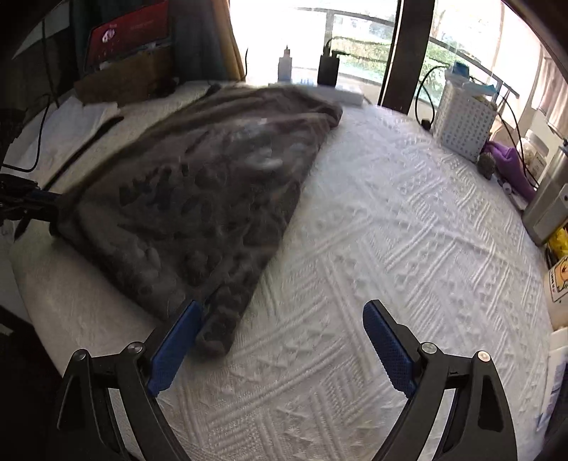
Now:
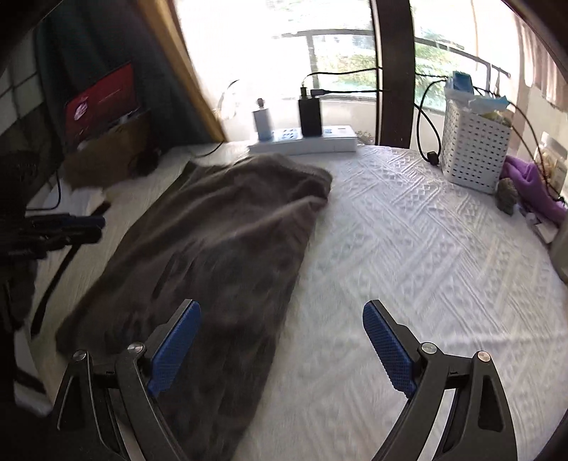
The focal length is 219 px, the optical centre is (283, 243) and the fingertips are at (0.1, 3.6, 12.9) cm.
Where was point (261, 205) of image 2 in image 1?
[285, 113]
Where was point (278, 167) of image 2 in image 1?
[300, 93]
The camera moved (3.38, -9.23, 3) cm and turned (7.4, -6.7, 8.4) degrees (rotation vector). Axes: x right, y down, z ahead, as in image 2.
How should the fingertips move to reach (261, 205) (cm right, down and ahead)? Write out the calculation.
Same point in image 1: (285, 113)
Lens distortion: too large to triangulate
Estimated depth ≈ 23.7 cm
Right of the camera = (x - centre x) × depth / focal length = (261 - 283) × 23.7 / 219 = -2.4 cm
Down from the camera = (y - centre y) × depth / focal length = (205 - 243) × 23.7 / 219 = -4.1 cm
Offset = (right, down, depth) - fingertips = (-2.4, -4.1, 23.7) - (0.1, 3.6, 12.9) = (-2.5, -7.7, 10.8) cm
Is that point where the fingertips would close? no
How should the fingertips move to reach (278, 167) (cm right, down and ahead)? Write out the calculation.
Same point in image 1: (300, 93)
Lens distortion: too large to triangulate
Estimated depth ≈ 25.5 cm
Right of the camera ≈ -0.6 cm
Down from the camera ≈ -9.2 cm
Offset = (right, down, depth) - fingertips = (-0.6, -9.2, 25.5) - (0.1, 3.6, 12.9) = (-0.7, -12.8, 12.6) cm
Is that point where the fingertips would close? no
